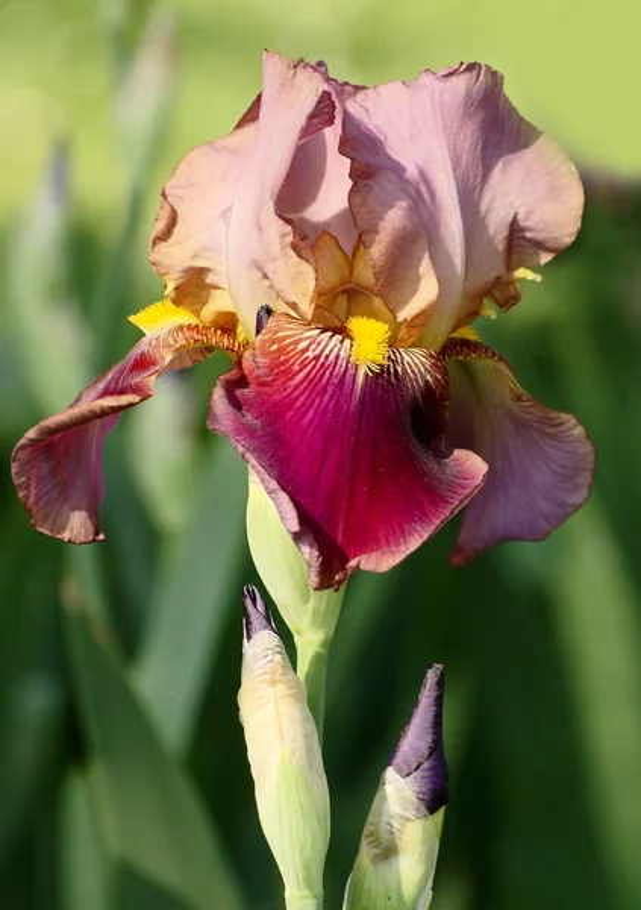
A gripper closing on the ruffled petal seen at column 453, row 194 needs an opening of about 4.7 cm.
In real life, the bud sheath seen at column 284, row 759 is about 6.2 cm long.
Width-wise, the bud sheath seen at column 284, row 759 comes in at 1.4 cm.
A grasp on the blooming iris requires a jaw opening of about 12.0 cm.
